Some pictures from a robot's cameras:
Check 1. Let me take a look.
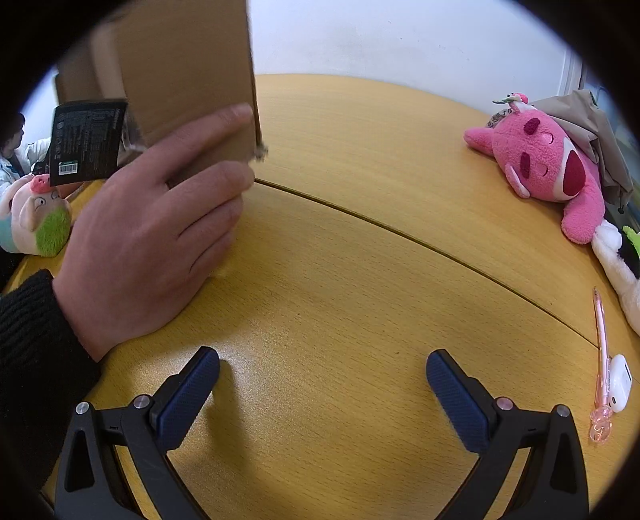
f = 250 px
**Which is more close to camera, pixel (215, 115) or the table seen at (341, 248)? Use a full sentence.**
Between pixel (215, 115) and the table seen at (341, 248), the one that comes first in depth is pixel (215, 115).

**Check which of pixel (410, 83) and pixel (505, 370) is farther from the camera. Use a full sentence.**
Between pixel (505, 370) and pixel (410, 83), the one that lies farther from the camera is pixel (410, 83).

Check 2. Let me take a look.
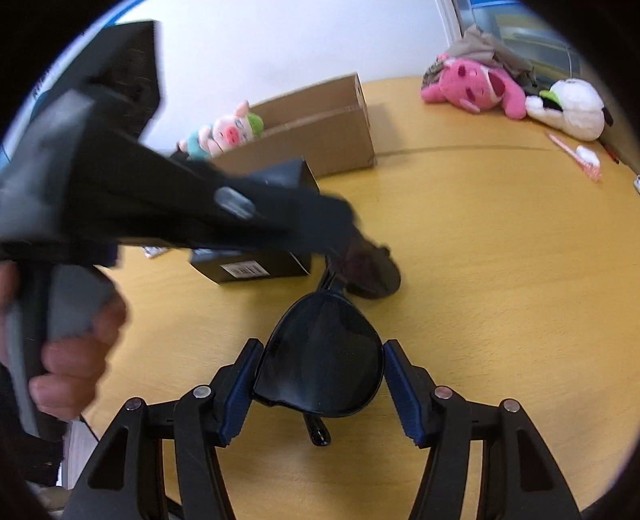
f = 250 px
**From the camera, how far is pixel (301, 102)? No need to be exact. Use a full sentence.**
From where the picture was taken, pixel (301, 102) is about 19 inches away.

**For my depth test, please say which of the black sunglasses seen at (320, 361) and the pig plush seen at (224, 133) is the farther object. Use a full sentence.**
Of the black sunglasses seen at (320, 361) and the pig plush seen at (224, 133), the one with the larger depth is the pig plush.

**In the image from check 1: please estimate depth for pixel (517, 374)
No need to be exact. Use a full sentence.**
The camera is separated from pixel (517, 374) by 4 inches.

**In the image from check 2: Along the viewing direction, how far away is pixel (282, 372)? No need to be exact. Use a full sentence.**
From the lens, pixel (282, 372) is about 4 inches away.

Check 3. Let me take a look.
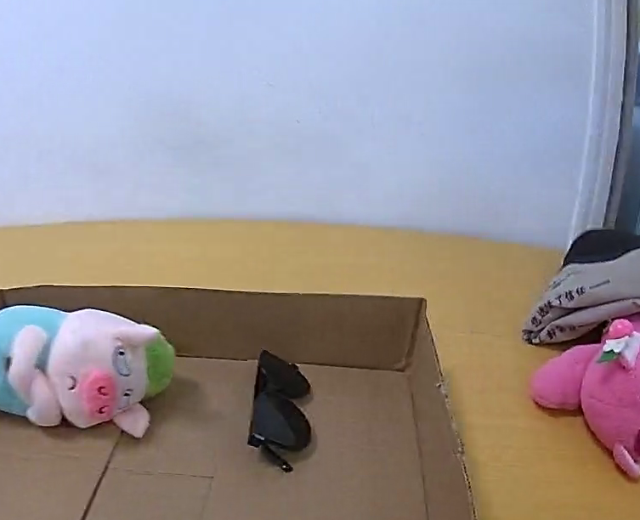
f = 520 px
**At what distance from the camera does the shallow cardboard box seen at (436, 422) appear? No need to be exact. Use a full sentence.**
The photo places the shallow cardboard box seen at (436, 422) at a depth of 15 inches.

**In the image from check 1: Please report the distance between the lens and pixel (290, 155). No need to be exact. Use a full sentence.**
The distance from the camera to pixel (290, 155) is 9 inches.

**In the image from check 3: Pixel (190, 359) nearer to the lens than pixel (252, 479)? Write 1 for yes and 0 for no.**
0

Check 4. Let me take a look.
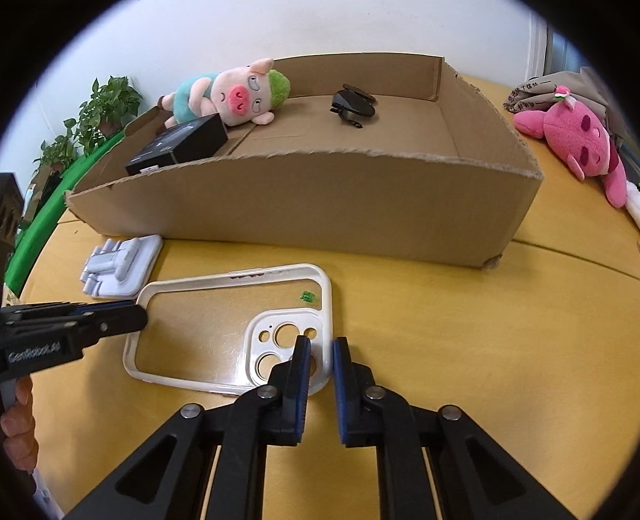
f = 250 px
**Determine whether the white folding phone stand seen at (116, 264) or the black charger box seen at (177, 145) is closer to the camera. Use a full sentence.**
Of the white folding phone stand seen at (116, 264) and the black charger box seen at (177, 145), the camera is closer to the white folding phone stand.

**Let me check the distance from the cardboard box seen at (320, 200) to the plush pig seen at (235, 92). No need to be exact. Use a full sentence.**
The distance of the cardboard box seen at (320, 200) from the plush pig seen at (235, 92) is about 10 inches.

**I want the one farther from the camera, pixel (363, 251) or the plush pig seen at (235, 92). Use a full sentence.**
Comparing the plush pig seen at (235, 92) and pixel (363, 251), the more distant object is the plush pig seen at (235, 92).

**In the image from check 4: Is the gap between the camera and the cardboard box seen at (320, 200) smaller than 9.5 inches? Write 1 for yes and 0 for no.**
1

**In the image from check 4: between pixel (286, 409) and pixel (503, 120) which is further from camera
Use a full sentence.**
When pixel (286, 409) and pixel (503, 120) are compared by camera distance, the farther is pixel (503, 120).

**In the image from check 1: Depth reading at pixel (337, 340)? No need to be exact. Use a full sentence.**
Looking through the camera, pixel (337, 340) is about 5 inches away.

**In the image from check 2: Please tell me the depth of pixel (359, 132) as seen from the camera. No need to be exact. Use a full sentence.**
The depth of pixel (359, 132) is 9 inches.

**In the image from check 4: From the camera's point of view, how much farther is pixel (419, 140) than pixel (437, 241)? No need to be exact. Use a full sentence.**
Depth-wise, pixel (419, 140) exceeds pixel (437, 241) by 4 inches.

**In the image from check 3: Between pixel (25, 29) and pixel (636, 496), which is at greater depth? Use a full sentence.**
For pixel (25, 29) versus pixel (636, 496), the deeper object is pixel (25, 29).

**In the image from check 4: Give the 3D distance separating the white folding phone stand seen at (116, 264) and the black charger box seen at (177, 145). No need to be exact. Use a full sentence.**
The direct distance between the white folding phone stand seen at (116, 264) and the black charger box seen at (177, 145) works out to 5 inches.

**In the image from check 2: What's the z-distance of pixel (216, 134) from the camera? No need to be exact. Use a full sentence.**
From the look of it, pixel (216, 134) is 17 inches from the camera.

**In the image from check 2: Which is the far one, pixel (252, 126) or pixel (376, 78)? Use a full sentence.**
Ranking pixel (252, 126) and pixel (376, 78) by depth, the farther comes out as pixel (376, 78).

